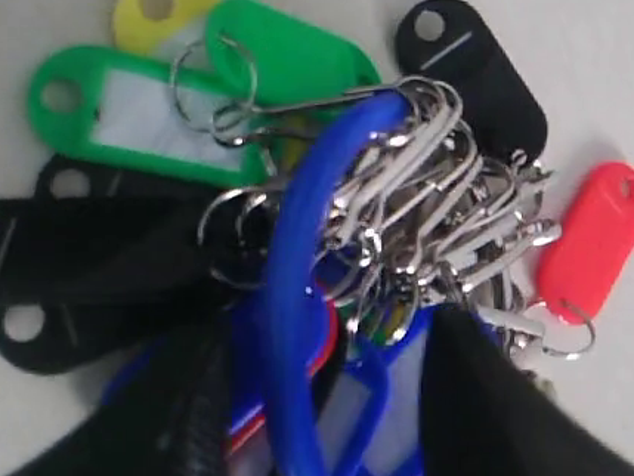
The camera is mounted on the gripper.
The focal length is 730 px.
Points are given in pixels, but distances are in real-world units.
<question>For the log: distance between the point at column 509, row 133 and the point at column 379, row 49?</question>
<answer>Close to 1.4 in.</answer>
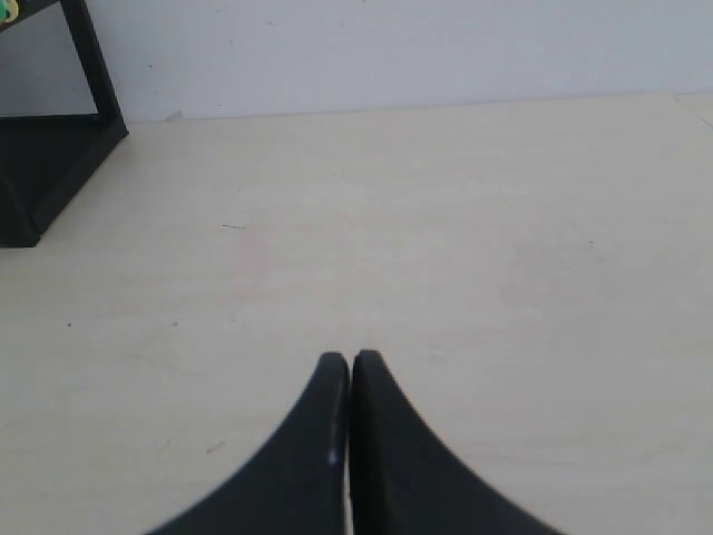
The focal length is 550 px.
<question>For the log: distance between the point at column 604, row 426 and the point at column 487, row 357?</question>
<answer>Close to 2.9 in.</answer>
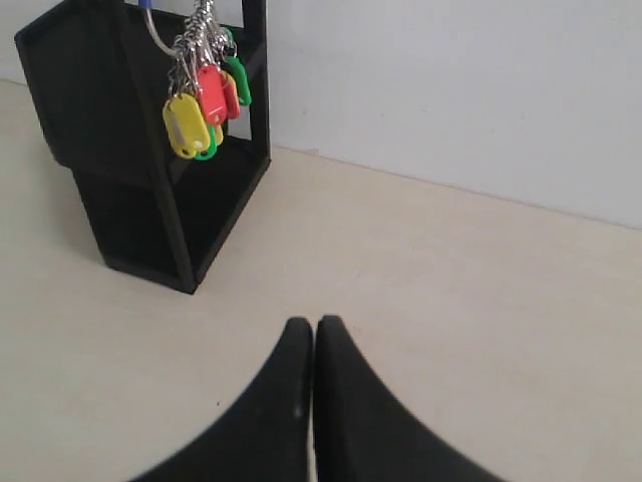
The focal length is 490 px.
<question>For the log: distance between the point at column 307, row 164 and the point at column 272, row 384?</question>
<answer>Close to 23.6 in.</answer>
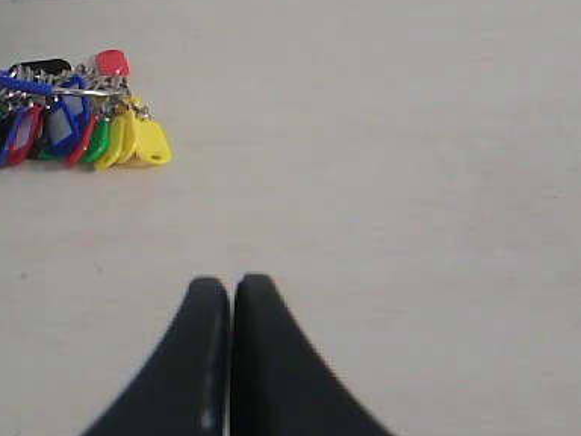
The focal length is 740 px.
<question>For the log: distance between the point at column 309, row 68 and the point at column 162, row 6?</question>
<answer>Close to 6.9 in.</answer>
